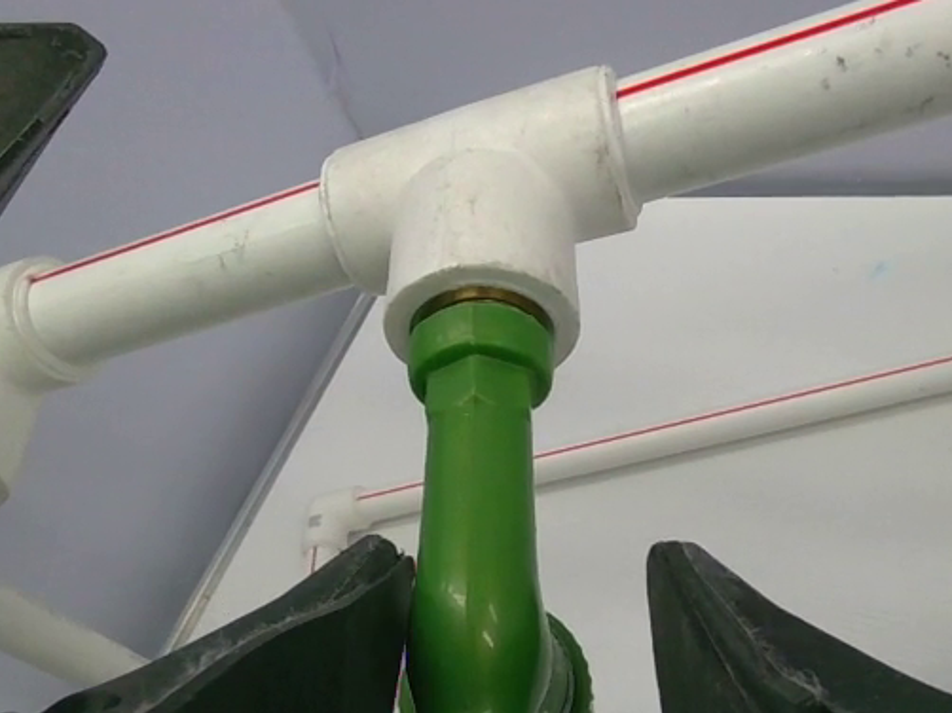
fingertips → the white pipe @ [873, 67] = 10.7 centimeters
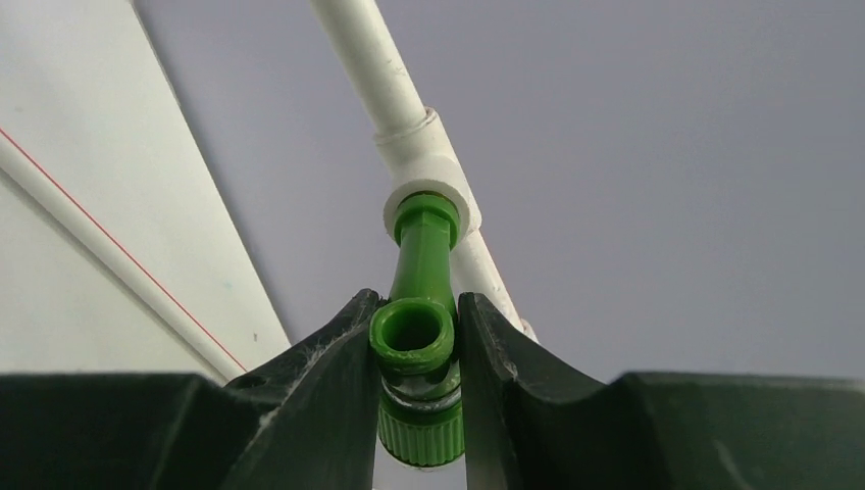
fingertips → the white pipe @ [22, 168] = 44.1 centimeters
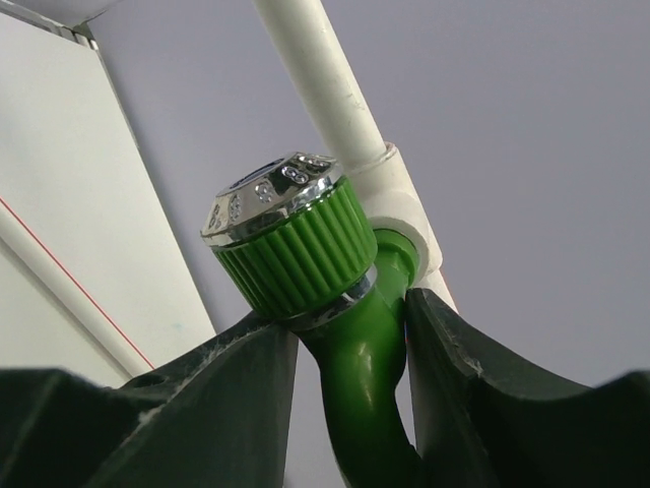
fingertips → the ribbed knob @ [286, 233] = 6.5 centimeters
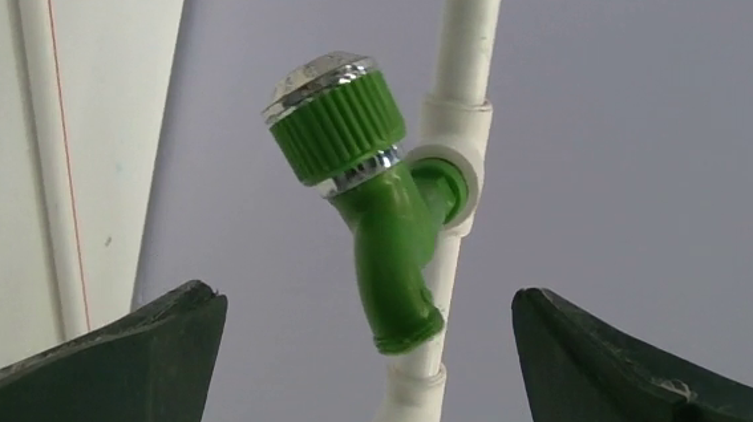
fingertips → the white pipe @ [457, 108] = 12.2 centimeters
